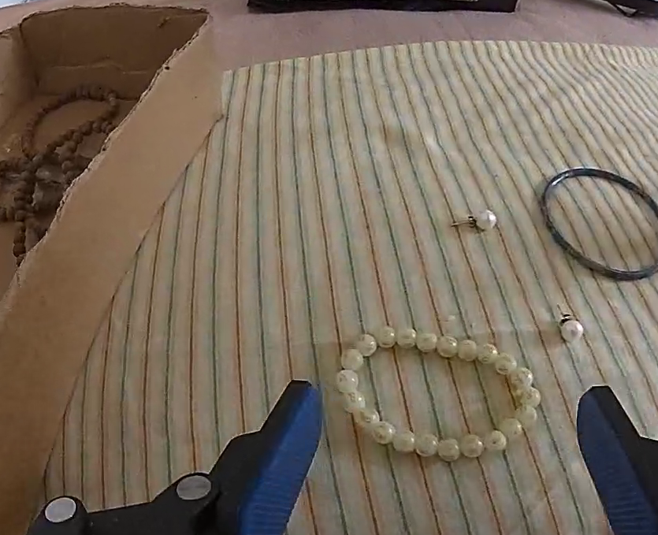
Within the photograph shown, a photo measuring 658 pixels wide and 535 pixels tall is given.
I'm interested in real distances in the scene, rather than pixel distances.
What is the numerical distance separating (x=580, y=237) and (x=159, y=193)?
196mm

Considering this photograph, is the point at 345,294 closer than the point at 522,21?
Yes

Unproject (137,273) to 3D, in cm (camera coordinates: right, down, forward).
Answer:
(-8.4, 0.3, 20.1)

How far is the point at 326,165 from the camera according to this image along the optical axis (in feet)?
0.776

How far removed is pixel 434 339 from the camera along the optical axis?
0.565ft

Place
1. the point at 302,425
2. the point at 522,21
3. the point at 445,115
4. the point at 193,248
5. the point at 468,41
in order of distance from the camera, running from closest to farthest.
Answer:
the point at 302,425 → the point at 193,248 → the point at 445,115 → the point at 468,41 → the point at 522,21

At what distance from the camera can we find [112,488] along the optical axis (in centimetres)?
14.8

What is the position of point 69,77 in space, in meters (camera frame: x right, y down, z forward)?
(-0.180, -0.121, 0.274)

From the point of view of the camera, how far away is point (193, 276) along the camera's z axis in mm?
199

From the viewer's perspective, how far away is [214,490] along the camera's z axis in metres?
0.077

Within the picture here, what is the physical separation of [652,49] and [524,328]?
32.7 cm

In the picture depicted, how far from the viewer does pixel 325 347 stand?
177 mm

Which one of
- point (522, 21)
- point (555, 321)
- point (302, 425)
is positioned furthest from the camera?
point (522, 21)

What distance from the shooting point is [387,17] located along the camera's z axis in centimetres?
34.7

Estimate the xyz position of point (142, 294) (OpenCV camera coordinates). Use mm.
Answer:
(-80, 11, 195)

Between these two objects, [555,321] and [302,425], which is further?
[555,321]

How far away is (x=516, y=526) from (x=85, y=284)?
172 millimetres

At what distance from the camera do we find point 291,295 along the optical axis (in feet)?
0.628

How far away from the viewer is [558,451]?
14.5 centimetres

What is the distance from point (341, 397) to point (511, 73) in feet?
0.790

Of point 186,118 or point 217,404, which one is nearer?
point 217,404

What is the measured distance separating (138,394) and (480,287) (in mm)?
140

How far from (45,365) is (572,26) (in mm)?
446
